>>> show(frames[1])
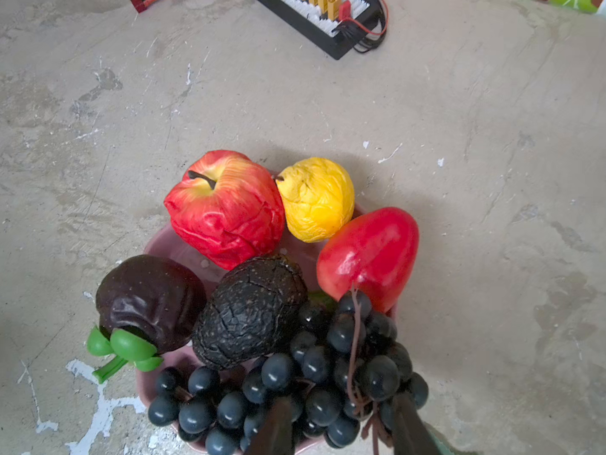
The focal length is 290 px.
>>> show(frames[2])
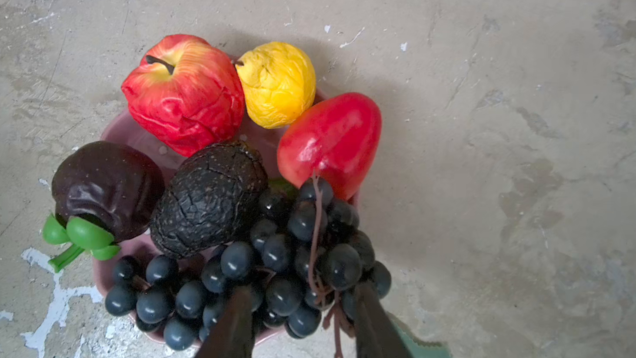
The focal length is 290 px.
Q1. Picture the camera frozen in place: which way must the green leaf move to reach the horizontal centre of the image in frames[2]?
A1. right

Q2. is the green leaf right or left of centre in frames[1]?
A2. left

